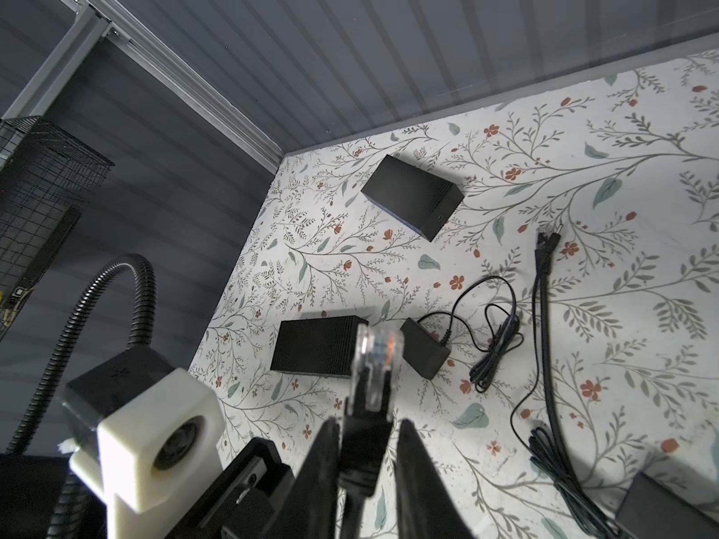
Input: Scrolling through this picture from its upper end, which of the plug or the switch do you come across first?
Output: The switch.
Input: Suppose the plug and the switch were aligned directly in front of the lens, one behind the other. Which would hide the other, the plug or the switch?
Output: The plug.
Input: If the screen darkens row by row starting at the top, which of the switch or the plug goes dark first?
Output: The switch.
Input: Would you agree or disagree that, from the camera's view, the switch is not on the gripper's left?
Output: Agree.
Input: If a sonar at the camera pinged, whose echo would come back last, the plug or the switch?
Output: The switch.
